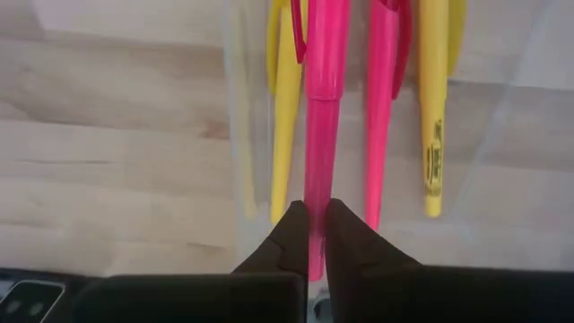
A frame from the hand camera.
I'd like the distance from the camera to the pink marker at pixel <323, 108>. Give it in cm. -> 8.5 centimeters
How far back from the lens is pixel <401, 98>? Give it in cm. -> 14.8 centimeters
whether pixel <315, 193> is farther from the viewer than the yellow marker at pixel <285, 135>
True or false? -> false
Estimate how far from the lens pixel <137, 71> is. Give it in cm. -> 15.3 centimeters
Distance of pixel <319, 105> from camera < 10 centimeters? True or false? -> true
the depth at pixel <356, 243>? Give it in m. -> 0.071 meters
